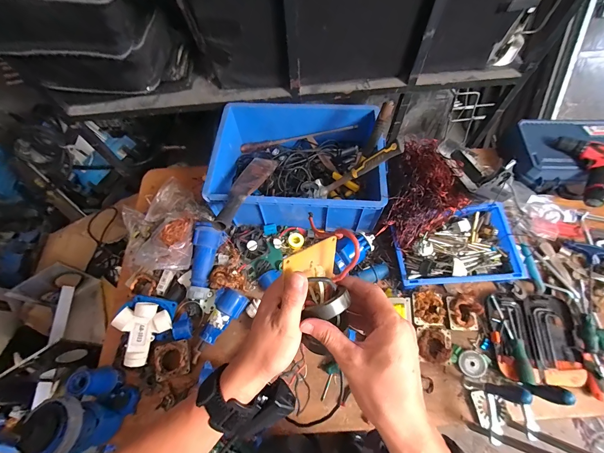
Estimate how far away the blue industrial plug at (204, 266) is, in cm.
78.2
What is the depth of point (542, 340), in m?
0.71
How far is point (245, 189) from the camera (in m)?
0.76
